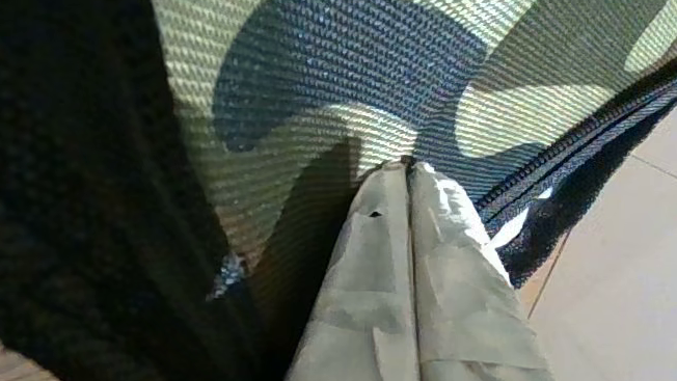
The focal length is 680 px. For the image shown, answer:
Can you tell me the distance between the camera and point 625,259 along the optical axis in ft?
2.557

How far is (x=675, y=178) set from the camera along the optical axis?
28.55 inches

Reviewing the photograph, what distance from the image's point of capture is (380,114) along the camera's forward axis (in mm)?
131

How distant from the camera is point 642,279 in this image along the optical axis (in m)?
0.769

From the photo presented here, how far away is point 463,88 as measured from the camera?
145mm

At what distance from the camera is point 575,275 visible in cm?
82.8

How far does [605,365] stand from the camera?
0.815 meters

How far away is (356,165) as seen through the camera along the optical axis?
0.428ft
